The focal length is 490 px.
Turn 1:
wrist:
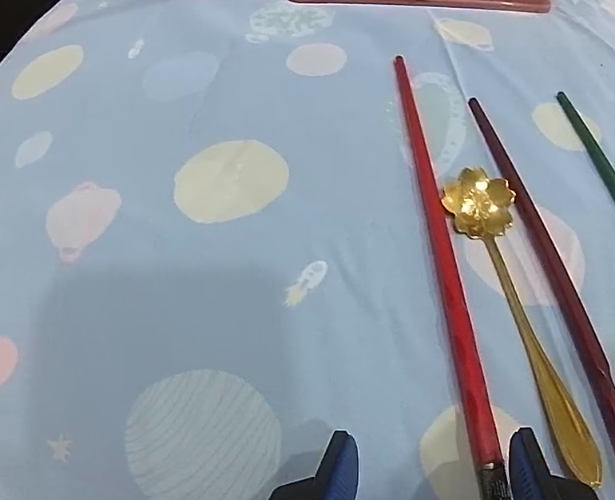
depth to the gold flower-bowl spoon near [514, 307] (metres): 0.151
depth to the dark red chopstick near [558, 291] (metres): 0.151
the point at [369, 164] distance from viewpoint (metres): 0.193
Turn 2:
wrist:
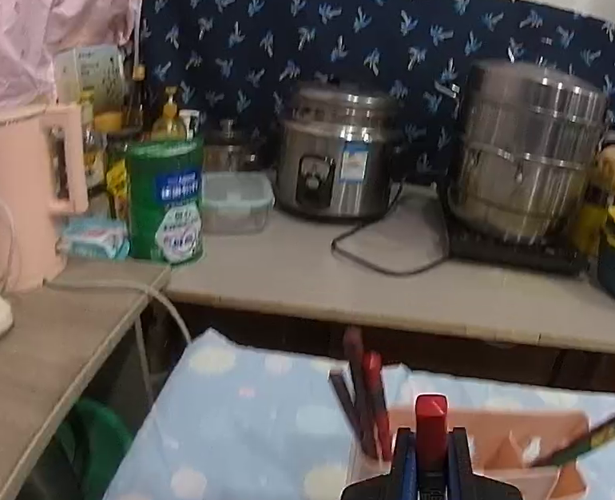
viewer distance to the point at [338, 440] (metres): 0.478
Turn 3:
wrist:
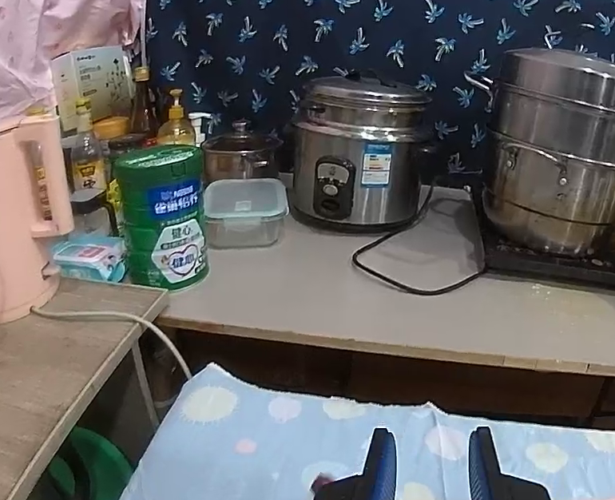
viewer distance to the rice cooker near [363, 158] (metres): 0.805
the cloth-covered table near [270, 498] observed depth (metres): 0.391
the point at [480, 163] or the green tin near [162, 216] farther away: point at [480, 163]
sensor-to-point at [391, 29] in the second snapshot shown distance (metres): 1.055
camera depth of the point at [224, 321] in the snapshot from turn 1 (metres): 0.156
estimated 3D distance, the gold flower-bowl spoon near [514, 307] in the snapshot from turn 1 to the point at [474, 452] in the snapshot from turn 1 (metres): 0.052
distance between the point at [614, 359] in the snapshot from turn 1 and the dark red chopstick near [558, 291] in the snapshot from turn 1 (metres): 0.031
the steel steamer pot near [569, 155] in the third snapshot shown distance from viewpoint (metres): 0.641
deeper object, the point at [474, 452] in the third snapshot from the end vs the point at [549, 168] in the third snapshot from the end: point at [549, 168] in the third snapshot from the end
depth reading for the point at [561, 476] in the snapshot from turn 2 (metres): 0.314
